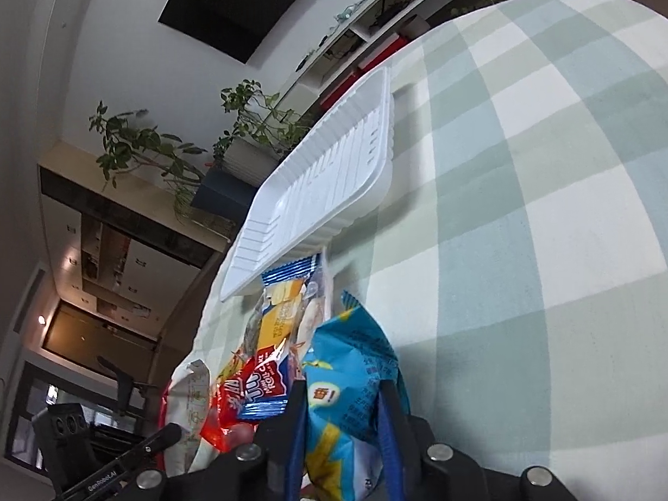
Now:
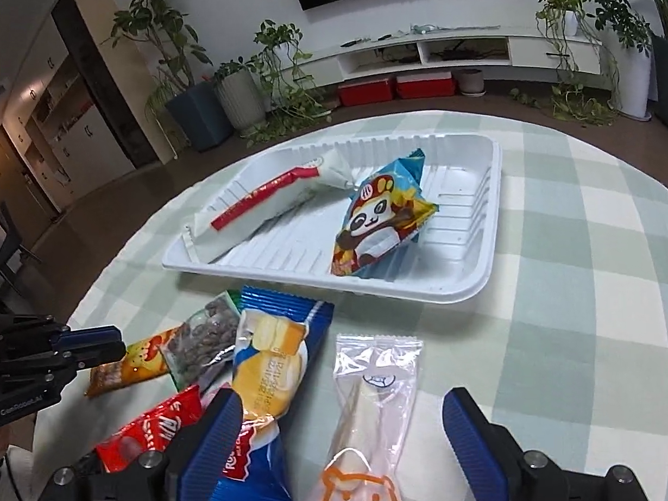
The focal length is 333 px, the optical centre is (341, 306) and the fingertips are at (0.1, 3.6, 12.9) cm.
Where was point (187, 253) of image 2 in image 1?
[232, 283]
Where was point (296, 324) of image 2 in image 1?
[299, 277]
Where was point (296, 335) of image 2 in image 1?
[298, 283]
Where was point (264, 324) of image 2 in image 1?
[278, 288]
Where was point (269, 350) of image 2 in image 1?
[282, 301]
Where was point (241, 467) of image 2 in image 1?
[279, 383]
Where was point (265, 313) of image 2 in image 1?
[279, 282]
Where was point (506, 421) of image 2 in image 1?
[448, 247]
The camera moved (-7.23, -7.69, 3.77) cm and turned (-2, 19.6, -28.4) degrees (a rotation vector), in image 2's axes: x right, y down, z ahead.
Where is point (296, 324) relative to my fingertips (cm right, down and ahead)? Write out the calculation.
In image 1: (299, 277)
Lens distortion: small
Without the rotation = (299, 277) rotated by (2, -19.6, 28.4) degrees = (203, 214)
Shift in y = 214 - 324 = -110 px
Pixels from centre = 214 - 306 = -92 px
Depth = (focal length * move down - pixels from centre * move ahead) / shift = (333 * (-7.69) - (-92) * 3.77) / (-110) = (-2560.77 - (-346.84)) / (-110) = -2213.93 / (-110) = 20.1 cm
Right of the camera = (x - centre x) * depth / focal length = (296 - 341) * 20.1 / 333 = -2.7 cm
Down from the camera = (y - centre y) * depth / focal length = (324 - 306) * 20.1 / 333 = 1.1 cm
From the fingertips = (right, down, depth) - fingertips = (-2.7, 1.1, 20.1) - (0.1, 3.6, 12.9) = (-2.8, -2.5, 7.2) cm
Between the fingers? no
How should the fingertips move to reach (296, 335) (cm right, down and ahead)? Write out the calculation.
In image 1: (298, 283)
Lens distortion: small
Without the rotation = (298, 283) rotated by (2, -19.6, 28.4) degrees = (198, 219)
Shift in y = 219 - 335 = -116 px
Pixels from centre = 219 - 306 = -87 px
Depth = (focal length * move down - pixels from centre * move ahead) / shift = (333 * (-7.69) - (-87) * 3.77) / (-116) = (-2560.77 - (-327.99)) / (-116) = -2232.78 / (-116) = 19.2 cm
Right of the camera = (x - centre x) * depth / focal length = (296 - 341) * 19.2 / 333 = -2.6 cm
Down from the camera = (y - centre y) * depth / focal length = (335 - 306) * 19.2 / 333 = 1.7 cm
From the fingertips = (right, down, depth) - fingertips = (-2.6, 1.7, 19.2) - (0.1, 3.6, 12.9) = (-2.7, -1.9, 6.3) cm
Between the fingers? no
